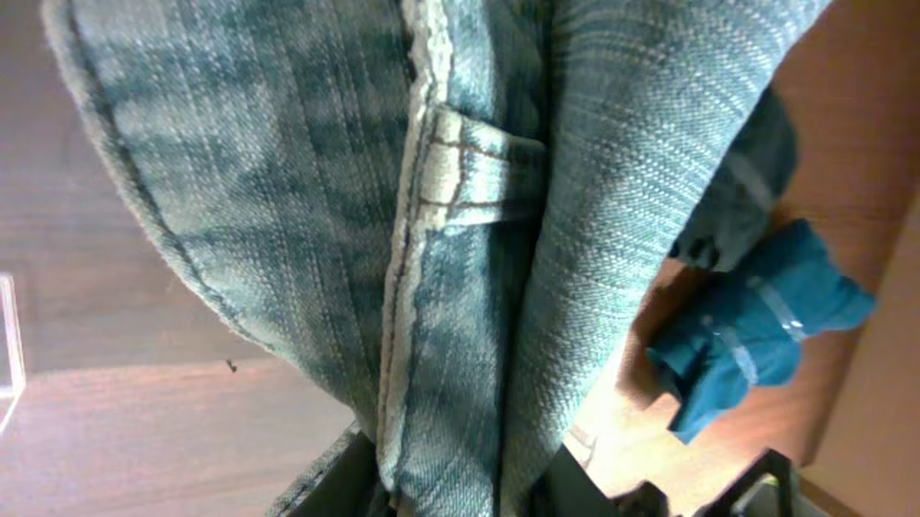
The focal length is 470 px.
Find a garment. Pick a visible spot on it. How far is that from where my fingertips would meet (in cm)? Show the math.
Where the fingertips would meet: pixel (456, 424), depth ~ 9.5 cm
Garment: pixel (726, 349), depth ~ 42.8 cm
Forward = object depth - fingertip depth = 42.8 - 9.5 = 33.3 cm
Right of the fingertips ~ 24.6 cm
Down from the fingertips ~ 5.0 cm
Total distance = sqrt(forward**2 + right**2 + down**2) = sqrt(33.3**2 + 24.6**2 + 5.0**2) = 41.7 cm
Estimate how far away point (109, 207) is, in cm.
24.8
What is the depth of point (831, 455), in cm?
70.2
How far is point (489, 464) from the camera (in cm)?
7.4
